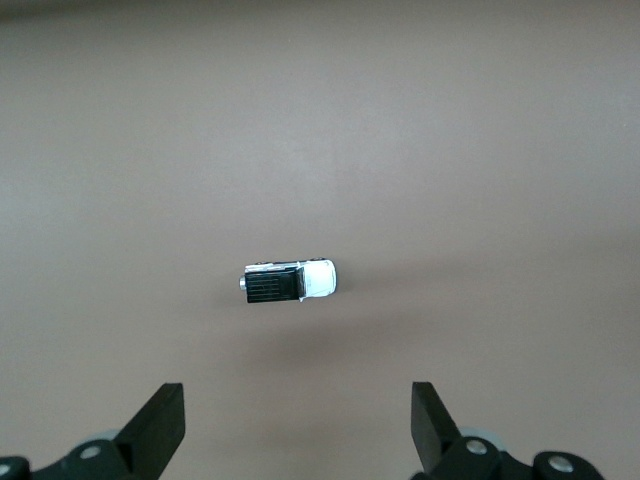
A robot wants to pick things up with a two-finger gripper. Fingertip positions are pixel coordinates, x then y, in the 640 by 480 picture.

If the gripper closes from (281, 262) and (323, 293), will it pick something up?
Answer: No

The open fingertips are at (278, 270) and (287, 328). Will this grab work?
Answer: No

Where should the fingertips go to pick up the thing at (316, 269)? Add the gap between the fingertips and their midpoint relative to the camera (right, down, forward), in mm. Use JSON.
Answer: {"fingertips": [[289, 255], [293, 304]], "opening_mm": 71, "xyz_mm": [-44, 51, 550]}

